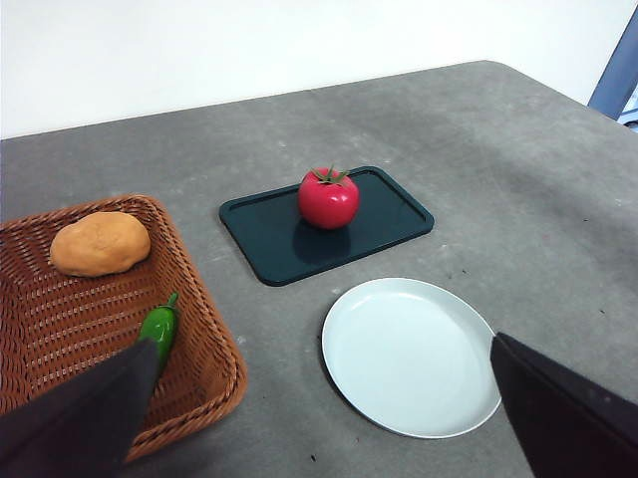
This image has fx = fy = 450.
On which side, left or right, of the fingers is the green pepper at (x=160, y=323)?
left

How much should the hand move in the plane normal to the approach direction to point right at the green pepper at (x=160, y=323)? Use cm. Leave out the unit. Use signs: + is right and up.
-15.4, -14.8

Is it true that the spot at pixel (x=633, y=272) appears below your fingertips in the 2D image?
no

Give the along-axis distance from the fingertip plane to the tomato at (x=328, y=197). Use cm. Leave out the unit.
43.3

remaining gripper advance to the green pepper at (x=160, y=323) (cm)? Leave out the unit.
26.1

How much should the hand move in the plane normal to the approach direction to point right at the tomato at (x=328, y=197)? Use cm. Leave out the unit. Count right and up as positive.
0.1, -7.5

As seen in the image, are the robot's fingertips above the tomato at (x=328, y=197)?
no

